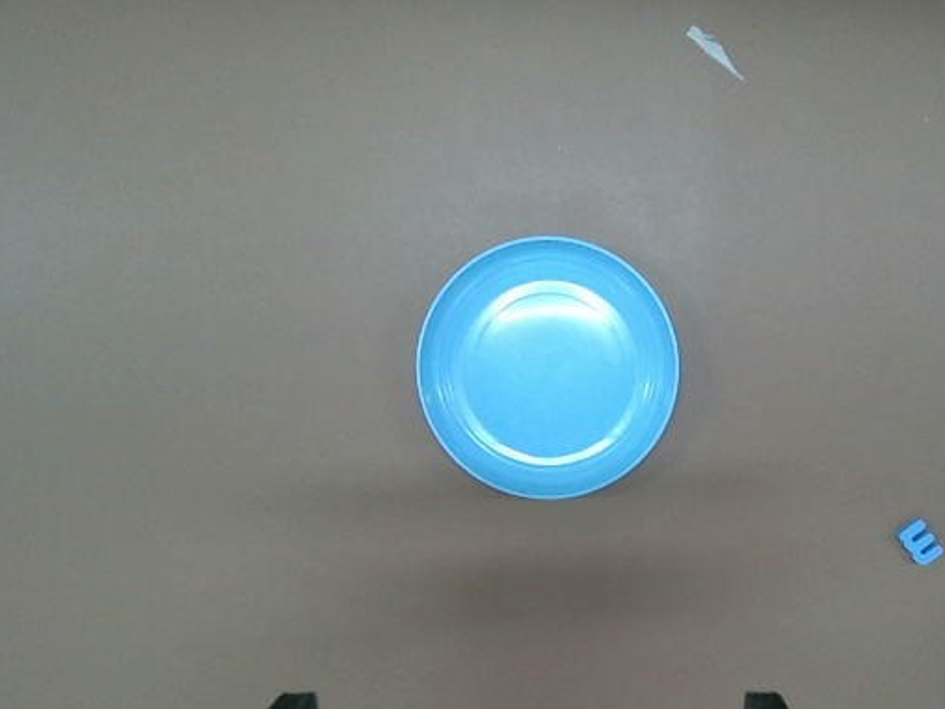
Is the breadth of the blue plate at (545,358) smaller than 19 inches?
yep
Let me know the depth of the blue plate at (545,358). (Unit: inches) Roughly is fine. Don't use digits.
twenty-two inches
